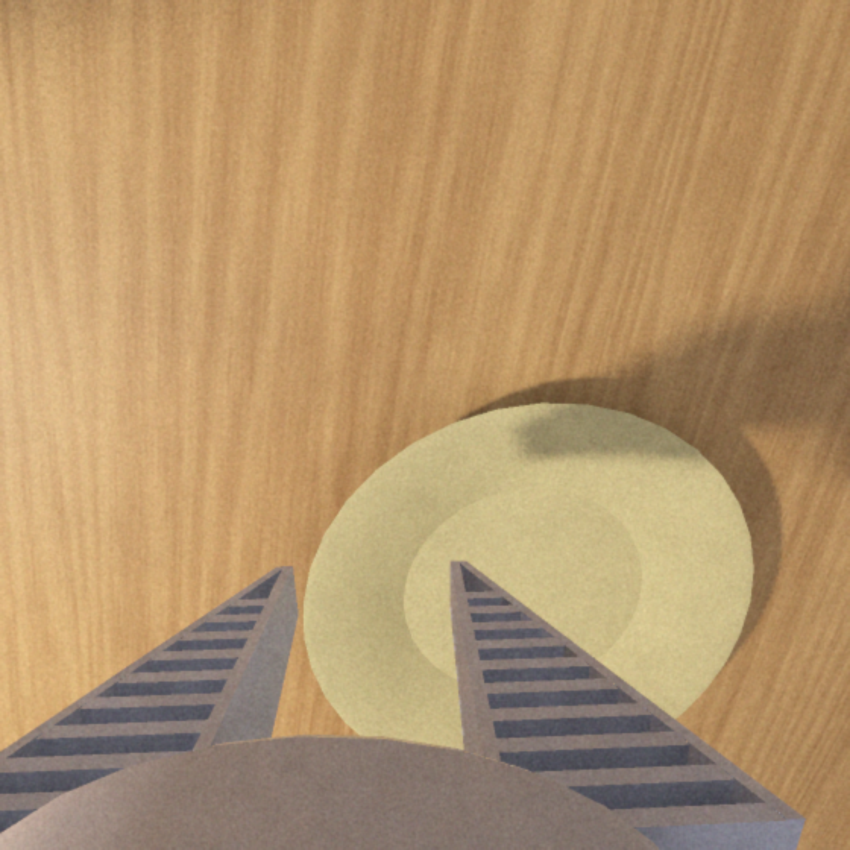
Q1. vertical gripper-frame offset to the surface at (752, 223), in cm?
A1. Up by 8.3 cm

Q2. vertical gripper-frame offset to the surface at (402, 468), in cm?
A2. Up by 0.6 cm

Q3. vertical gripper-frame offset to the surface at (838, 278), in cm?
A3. Up by 6.5 cm

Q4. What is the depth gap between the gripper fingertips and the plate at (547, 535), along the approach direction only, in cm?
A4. 7.3 cm

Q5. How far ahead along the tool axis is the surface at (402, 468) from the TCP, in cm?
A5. 5.7 cm

